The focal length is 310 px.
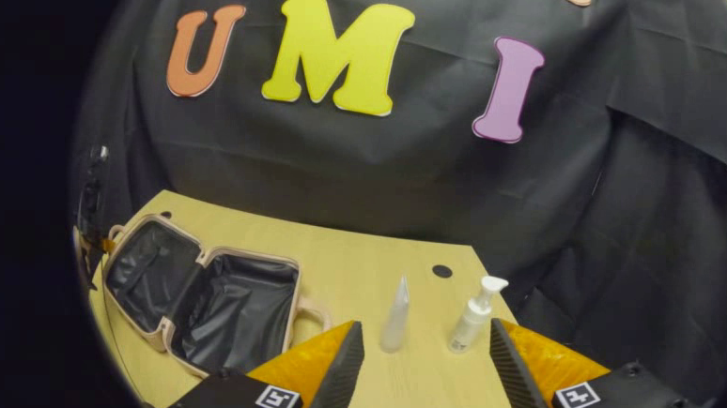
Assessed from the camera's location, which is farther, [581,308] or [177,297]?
[581,308]

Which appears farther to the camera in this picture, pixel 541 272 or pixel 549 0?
pixel 541 272

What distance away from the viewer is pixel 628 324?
0.60m

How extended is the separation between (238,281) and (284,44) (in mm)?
643

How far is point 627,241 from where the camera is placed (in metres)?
0.67

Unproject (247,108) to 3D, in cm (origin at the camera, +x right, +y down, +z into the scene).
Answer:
(-31.9, -28.8, 75.2)

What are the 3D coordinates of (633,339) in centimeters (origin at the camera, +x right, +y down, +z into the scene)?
(78.2, 46.3, 56.4)

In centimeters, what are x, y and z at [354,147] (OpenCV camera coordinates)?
(-2.4, -16.0, 76.0)

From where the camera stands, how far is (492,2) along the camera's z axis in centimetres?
59.5

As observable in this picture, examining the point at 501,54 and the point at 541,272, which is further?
the point at 541,272

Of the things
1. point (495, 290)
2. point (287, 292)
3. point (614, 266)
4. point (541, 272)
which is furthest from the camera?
point (541, 272)

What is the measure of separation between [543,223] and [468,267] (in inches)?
12.41

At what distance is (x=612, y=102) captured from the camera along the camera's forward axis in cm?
70.7

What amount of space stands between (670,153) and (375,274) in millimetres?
931

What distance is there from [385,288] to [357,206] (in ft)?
0.91

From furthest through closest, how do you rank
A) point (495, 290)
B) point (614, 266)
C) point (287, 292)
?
point (614, 266), point (287, 292), point (495, 290)

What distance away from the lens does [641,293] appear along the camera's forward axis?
1.923ft

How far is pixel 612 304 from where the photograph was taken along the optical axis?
672 millimetres

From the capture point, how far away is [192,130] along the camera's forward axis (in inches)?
30.51

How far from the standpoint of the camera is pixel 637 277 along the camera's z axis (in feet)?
2.01

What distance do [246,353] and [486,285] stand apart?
0.41 m

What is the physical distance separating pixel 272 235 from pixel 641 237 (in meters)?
1.06

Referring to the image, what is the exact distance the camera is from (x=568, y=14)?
0.58 meters
